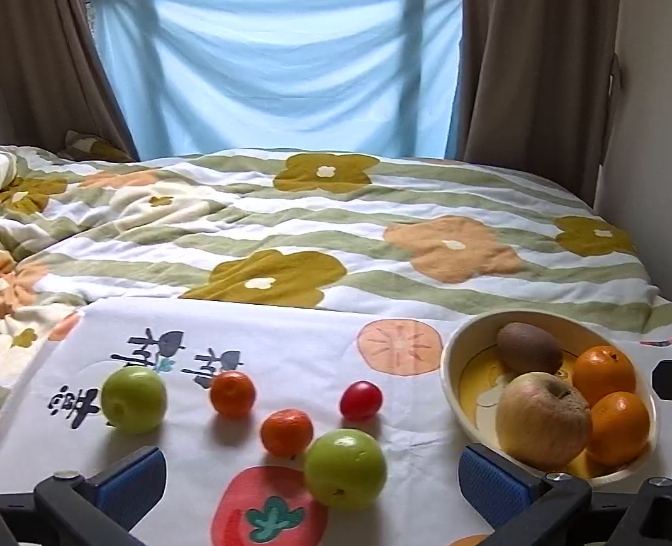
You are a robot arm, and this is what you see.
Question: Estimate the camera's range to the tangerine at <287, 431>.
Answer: 31.0 cm

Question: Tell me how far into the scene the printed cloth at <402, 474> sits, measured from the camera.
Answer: 31.0 cm

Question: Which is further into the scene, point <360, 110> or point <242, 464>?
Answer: point <360, 110>

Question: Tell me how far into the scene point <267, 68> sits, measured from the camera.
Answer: 154.4 cm

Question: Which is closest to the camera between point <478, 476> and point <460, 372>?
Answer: point <478, 476>

